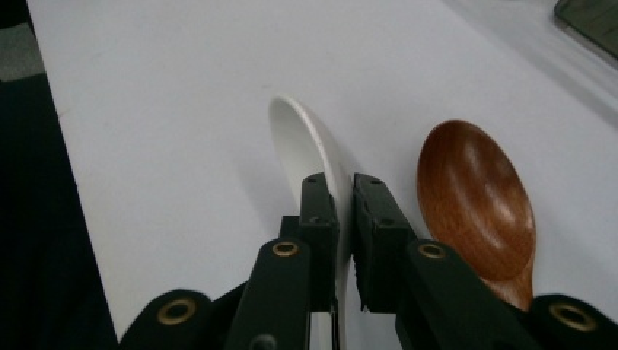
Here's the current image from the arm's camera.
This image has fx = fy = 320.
pixel (586, 155) depth value ... 141 millimeters
nearer to lens (pixel (550, 241) / pixel (261, 79)) ... pixel (550, 241)
greater camera distance (the white spoon located at (302, 142), pixel (558, 47)) ... pixel (558, 47)
